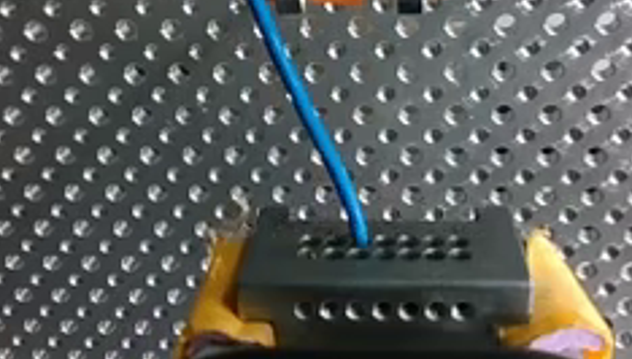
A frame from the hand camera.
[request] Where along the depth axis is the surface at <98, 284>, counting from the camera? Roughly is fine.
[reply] 17 in
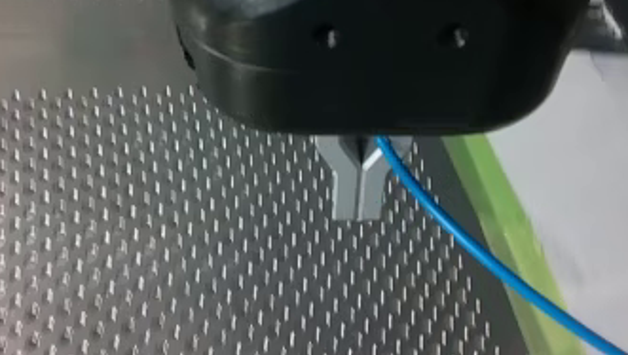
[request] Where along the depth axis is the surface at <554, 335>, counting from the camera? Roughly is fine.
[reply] 19 in
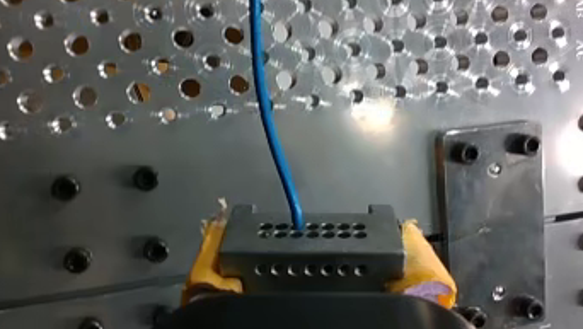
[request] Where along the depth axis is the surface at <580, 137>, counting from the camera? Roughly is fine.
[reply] 10 in
